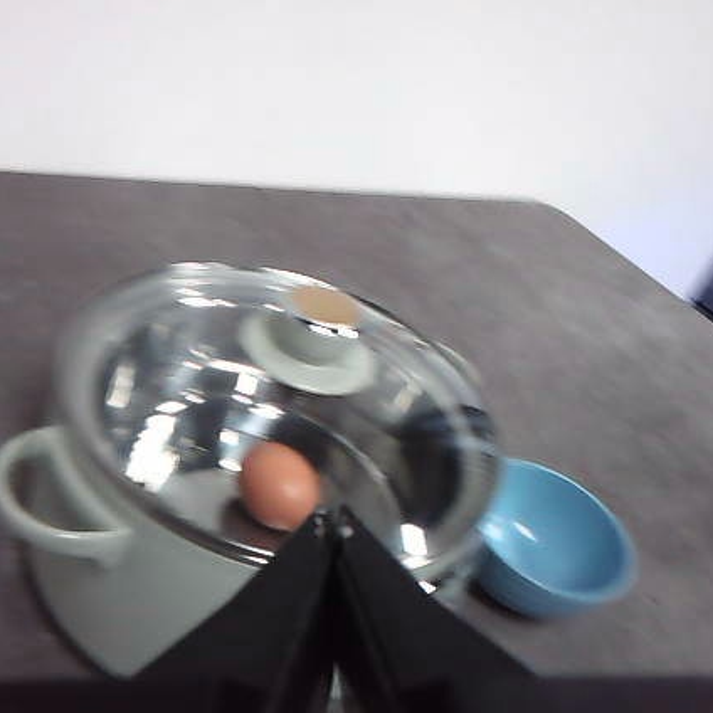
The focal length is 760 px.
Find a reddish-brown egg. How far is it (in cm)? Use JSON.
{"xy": [281, 483], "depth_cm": 44.3}
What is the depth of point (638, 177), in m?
1.290
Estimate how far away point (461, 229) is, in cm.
100.8
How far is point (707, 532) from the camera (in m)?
0.650
